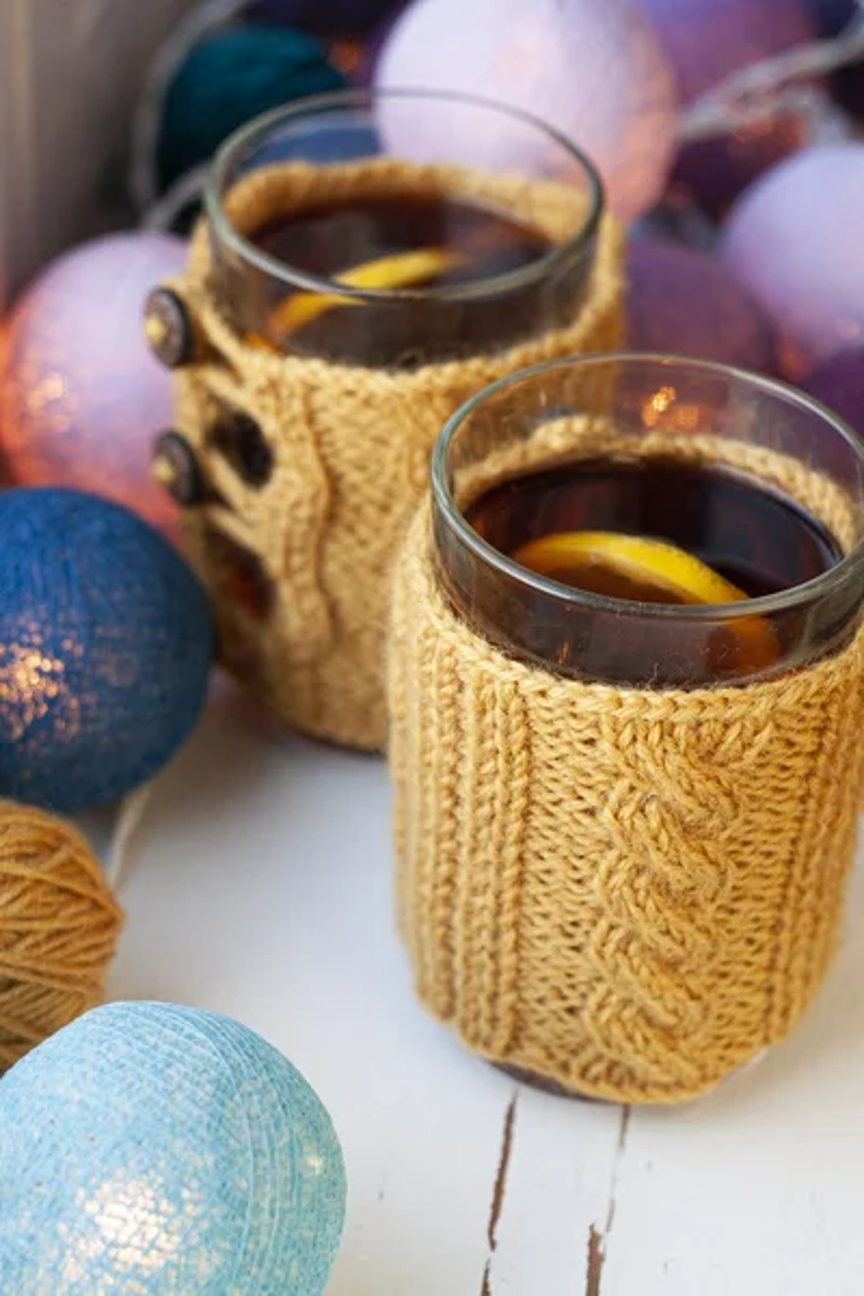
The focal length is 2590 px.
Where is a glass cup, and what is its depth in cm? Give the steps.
Position in the image: (400, 173)
Endpoints: (210, 230), (599, 225)
Span in pixels = sqrt((599 - 210)^2 + (230 - 225)^2) = 389 px
Physical span: about 8.0 cm
Distance = focal length * physical span / span in pixels = 2590 * 8.0 / 389 = 53.3 cm
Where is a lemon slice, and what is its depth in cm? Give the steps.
Position in the image: (657, 575)
Endpoints: (543, 536), (776, 636)
Span in pixels = sqrt((776 - 543)^2 + (636 - 536)^2) = 254 px
Physical span: about 4.4 cm
Distance = focal length * physical span / span in pixels = 2590 * 4.4 / 254 = 44.9 cm
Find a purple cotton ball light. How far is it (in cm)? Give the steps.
Position in the image: (692, 307)
Endpoints: (627, 266), (772, 361)
Span in pixels = sqrt((772 - 627)^2 + (361 - 266)^2) = 173 px
Physical span: about 4.0 cm
Distance = focal length * physical span / span in pixels = 2590 * 4.0 / 173 = 59.9 cm
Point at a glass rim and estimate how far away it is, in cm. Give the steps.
Position in the image: (389, 294)
Endpoints: (208, 186), (601, 212)
Span in pixels = sqrt((601 - 208)^2 + (212 - 186)^2) = 394 px
Physical span: about 7.9 cm
Distance = focal length * physical span / span in pixels = 2590 * 7.9 / 394 = 51.9 cm
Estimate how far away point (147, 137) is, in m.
0.644
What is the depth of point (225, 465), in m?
0.522
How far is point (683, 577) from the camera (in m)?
0.453
